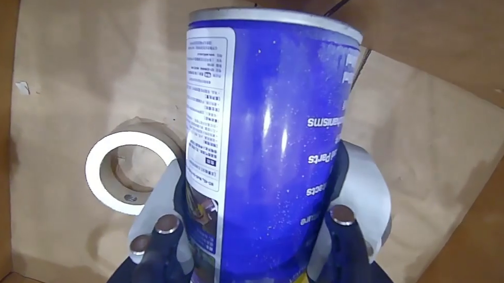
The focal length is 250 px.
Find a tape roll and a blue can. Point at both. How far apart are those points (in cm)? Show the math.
Tape roll: pixel (150, 135), depth: about 13.4 cm
Blue can: pixel (269, 80), depth: about 6.9 cm
Offset in the image plane: about 6.4 cm
Depth offset = 13.4 - 6.9 = 6.5 cm
Distance = sqrt(offset in the image plane^2 + depth offset^2) = sqrt(6.4^2 + 6.5^2) = 9.1 cm
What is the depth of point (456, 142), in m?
0.151
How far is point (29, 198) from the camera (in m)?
0.151
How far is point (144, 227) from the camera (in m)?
0.089
